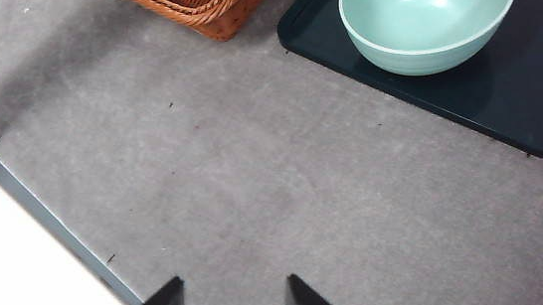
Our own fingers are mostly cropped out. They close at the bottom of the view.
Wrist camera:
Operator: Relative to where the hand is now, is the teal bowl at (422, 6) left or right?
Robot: Right.
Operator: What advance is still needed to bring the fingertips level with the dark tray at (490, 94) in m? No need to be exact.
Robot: Approx. 0.23m.
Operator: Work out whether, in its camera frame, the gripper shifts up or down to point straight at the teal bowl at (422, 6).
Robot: Up.
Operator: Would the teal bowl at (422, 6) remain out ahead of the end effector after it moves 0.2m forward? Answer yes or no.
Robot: Yes.
